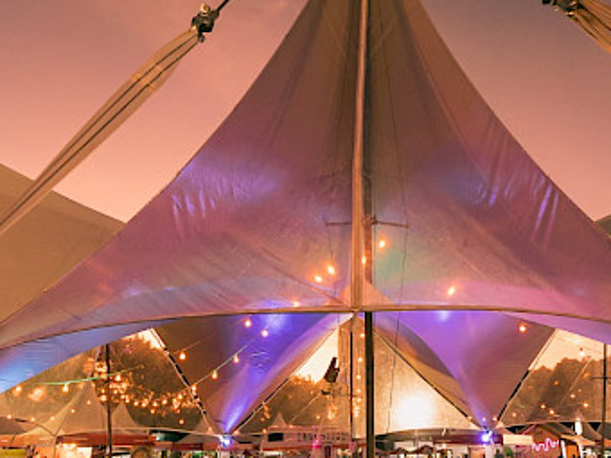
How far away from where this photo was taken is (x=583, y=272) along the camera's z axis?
5.08m

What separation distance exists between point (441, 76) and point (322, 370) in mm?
11358

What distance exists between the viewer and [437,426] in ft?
50.6

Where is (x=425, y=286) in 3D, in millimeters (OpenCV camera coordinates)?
(1009, 465, 5147)

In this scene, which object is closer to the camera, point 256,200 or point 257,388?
point 256,200

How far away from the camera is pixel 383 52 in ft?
21.1

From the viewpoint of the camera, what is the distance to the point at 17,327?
4.85 m

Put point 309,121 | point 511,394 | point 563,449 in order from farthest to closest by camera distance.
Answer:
1. point 563,449
2. point 511,394
3. point 309,121

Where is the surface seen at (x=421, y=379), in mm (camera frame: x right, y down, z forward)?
(2774, 3490, 14660)

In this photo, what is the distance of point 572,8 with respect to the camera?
440cm

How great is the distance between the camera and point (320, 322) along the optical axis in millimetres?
10871

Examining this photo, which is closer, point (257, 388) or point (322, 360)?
point (257, 388)

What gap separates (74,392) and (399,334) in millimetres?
8948

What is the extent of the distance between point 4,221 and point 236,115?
3.13m

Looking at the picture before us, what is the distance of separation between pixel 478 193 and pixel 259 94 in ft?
7.95

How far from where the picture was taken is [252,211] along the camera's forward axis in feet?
19.6

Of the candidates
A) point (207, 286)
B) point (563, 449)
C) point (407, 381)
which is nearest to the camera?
point (207, 286)

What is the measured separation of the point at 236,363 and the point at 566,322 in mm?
6292

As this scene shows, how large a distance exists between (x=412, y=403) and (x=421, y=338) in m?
4.35

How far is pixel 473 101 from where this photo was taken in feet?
20.3

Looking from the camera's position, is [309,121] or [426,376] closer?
[309,121]

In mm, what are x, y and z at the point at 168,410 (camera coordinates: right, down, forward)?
(-2906, 3913, 14143)

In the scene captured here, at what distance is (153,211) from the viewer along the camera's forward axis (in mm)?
5789
